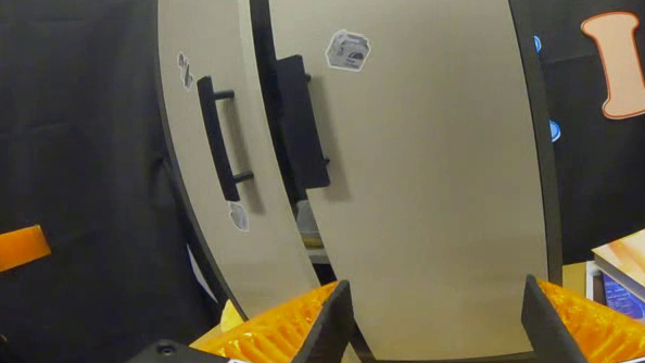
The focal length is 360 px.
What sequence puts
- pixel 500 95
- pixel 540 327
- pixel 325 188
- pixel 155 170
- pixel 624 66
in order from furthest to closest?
pixel 155 170 → pixel 624 66 → pixel 325 188 → pixel 500 95 → pixel 540 327

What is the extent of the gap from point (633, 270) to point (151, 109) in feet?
4.126

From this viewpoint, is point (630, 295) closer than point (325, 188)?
No

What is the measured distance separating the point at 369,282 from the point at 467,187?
0.541ft

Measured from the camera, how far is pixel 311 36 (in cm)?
30.2

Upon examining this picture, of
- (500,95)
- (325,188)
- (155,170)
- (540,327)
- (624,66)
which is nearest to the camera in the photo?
(540,327)

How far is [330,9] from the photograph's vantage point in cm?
28.9

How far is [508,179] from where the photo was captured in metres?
0.294

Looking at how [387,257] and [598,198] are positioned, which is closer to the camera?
[387,257]

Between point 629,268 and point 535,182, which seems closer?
point 535,182

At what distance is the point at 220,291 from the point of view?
102.2 cm

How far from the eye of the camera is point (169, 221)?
0.960 m

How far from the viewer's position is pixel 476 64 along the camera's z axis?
0.272m

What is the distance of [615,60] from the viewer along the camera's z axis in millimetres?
580

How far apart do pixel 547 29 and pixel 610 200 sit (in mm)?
557

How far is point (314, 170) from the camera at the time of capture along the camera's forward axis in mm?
335

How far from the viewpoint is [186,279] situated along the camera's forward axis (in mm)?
980

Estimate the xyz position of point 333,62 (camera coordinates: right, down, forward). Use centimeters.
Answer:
(0.6, -12.3, 30.4)

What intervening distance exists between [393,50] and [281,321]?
264 mm

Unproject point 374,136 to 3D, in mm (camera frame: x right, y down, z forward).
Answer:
(47, -47, 316)

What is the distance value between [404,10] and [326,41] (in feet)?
0.262

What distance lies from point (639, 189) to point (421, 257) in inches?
30.58

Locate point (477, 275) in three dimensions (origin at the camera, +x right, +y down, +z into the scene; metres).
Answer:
(0.158, 0.120, 0.336)
